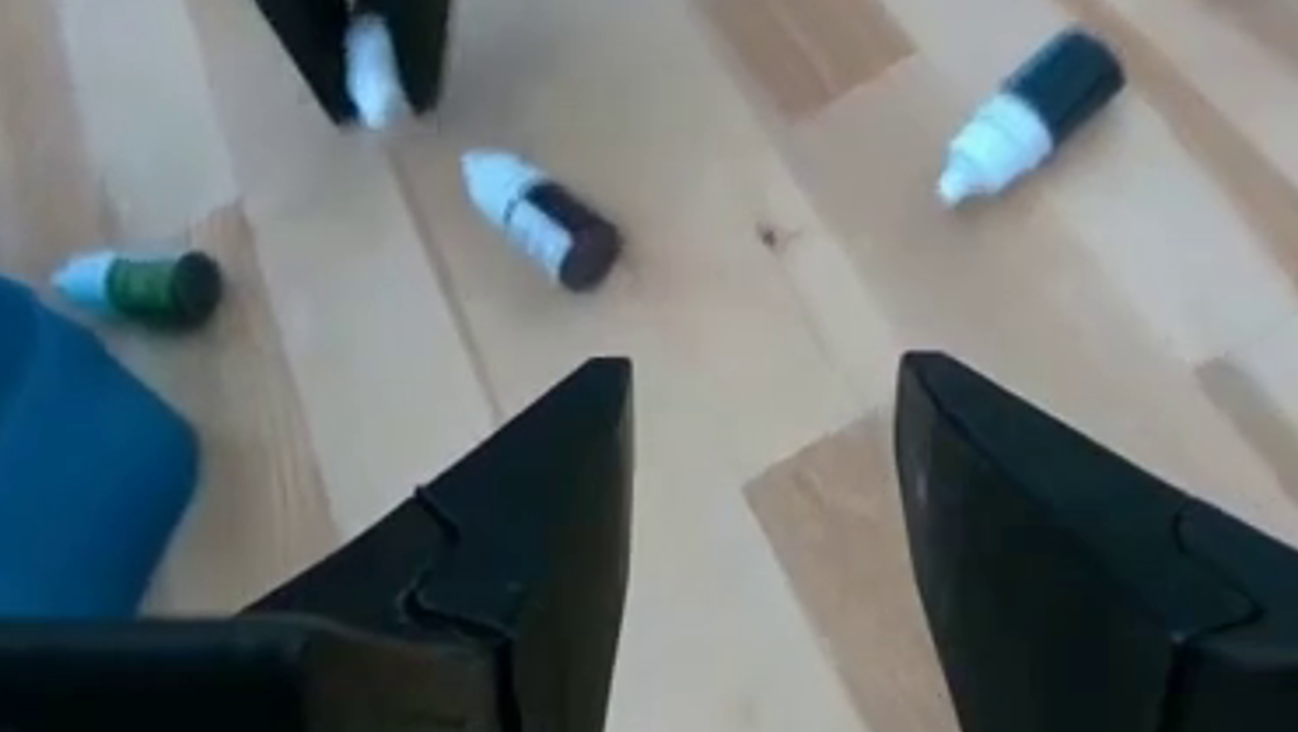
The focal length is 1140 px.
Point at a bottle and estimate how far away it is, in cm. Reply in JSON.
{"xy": [1061, 85], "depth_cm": 24.7}
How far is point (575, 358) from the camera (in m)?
0.27
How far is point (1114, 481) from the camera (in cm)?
7.7
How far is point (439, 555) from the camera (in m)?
0.07
